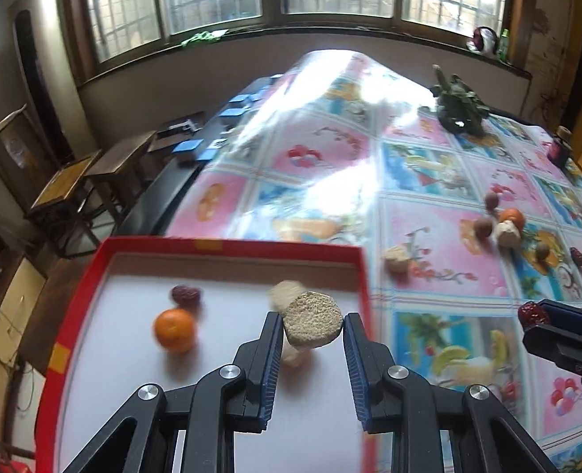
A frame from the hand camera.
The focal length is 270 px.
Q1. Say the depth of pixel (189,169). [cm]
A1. Depth: 36.8 centimeters.

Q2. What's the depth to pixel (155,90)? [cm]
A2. About 127.6 centimeters.

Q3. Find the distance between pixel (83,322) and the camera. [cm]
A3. 19.8 centimeters, roughly.

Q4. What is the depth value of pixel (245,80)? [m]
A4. About 1.229 meters.

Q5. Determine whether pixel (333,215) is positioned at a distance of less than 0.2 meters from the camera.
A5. no

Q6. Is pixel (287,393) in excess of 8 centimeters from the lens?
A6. yes

